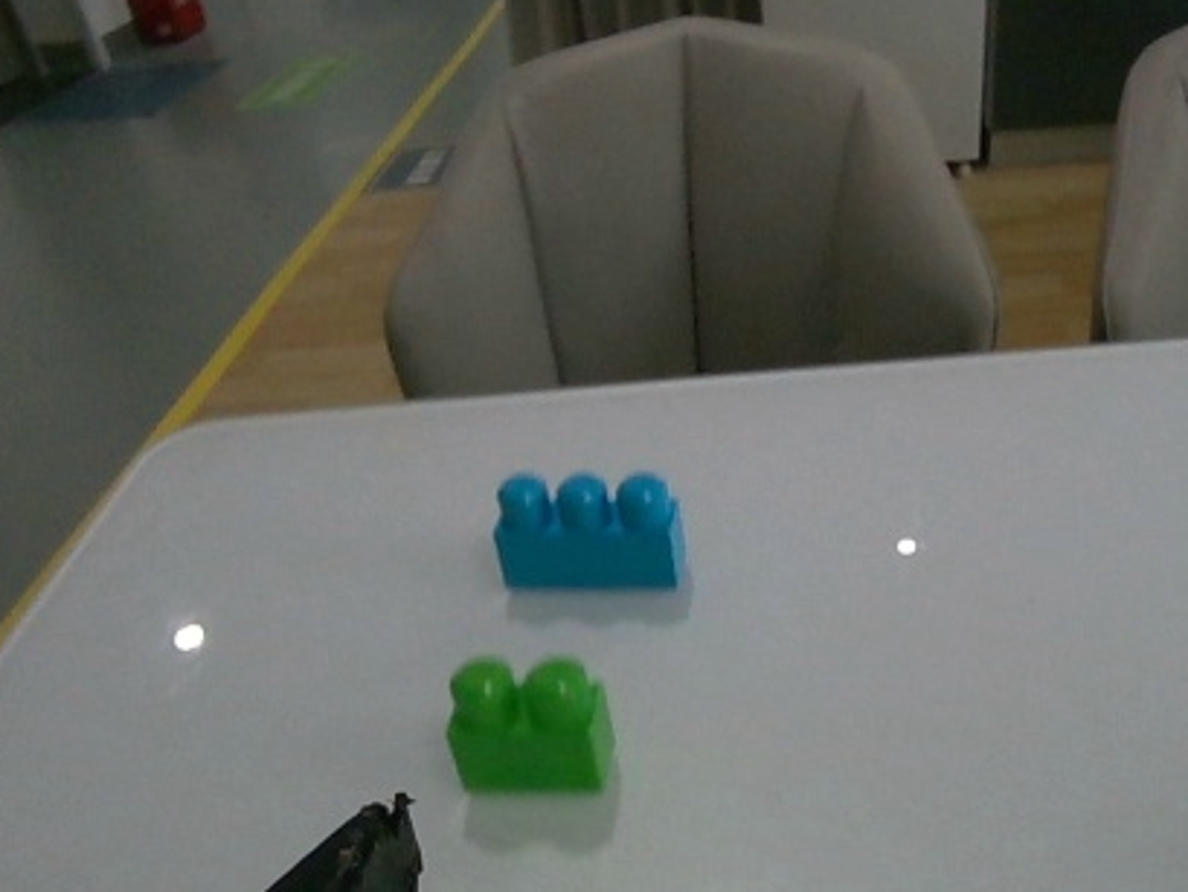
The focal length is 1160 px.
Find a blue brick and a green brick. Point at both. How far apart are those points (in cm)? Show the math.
Blue brick: pixel (576, 538), depth: about 59.7 cm
Green brick: pixel (535, 736), depth: about 47.8 cm
Offset across the image: about 8.2 cm
Depth offset = 59.7 - 47.8 = 11.9 cm
Total distance = sqrt(offset across the image^2 + depth offset^2) = sqrt(8.2^2 + 11.9^2) = 14.5 cm
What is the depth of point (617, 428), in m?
0.761
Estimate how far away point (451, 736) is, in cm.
48.0
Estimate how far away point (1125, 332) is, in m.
0.913
